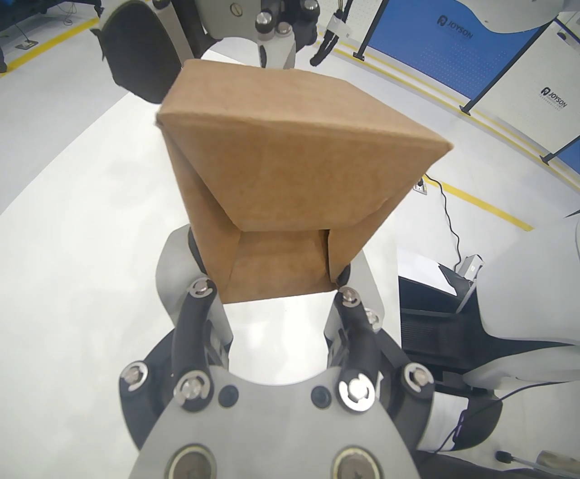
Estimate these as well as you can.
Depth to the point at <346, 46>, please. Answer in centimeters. 237.7
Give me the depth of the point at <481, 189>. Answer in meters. 1.775
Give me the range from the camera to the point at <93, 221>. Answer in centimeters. 27.8
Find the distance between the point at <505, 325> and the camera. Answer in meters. 0.330
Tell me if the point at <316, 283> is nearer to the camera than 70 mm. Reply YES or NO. NO.
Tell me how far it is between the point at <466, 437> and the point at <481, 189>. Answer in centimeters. 203.4
